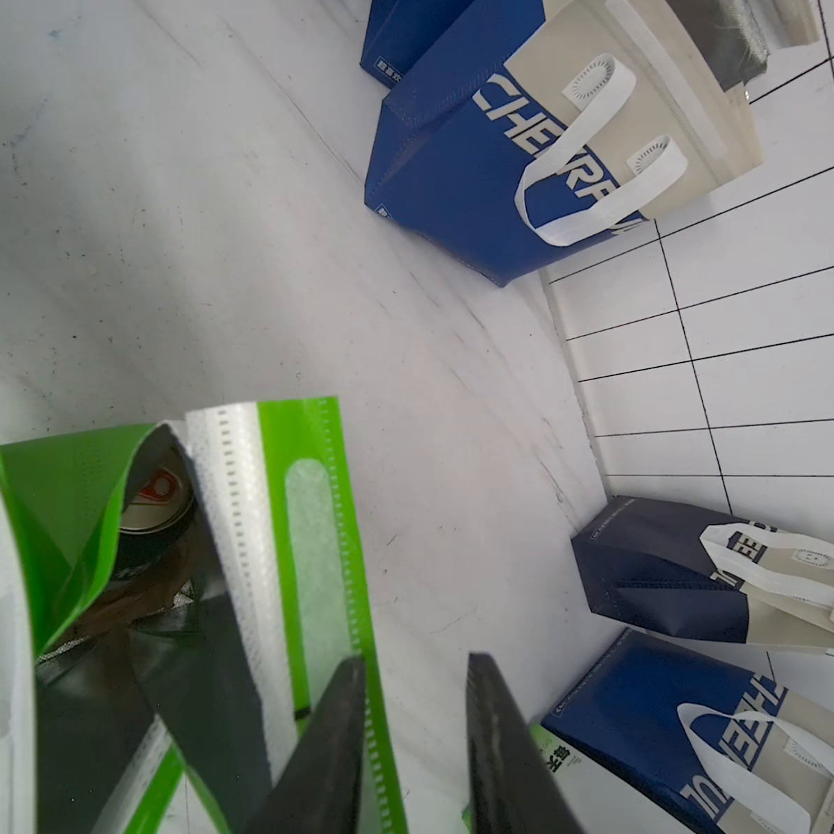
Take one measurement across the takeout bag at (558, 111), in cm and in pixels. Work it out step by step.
Actual span ~ 26.9 cm
Edges: (366, 197), (697, 50)
Span in pixels = sqrt((697 - 366)**2 + (197 - 50)**2) = 362 px
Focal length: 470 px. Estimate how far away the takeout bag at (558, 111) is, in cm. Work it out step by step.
Depth = focal length * actual span / span in pixels = 470 * 26.9 / 362 = 34.9 cm
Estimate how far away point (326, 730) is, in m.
0.07
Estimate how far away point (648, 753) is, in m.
0.45
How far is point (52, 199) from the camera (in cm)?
31.4
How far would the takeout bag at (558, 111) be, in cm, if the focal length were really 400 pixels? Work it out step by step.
Depth = focal length * actual span / span in pixels = 400 * 26.9 / 362 = 29.7 cm
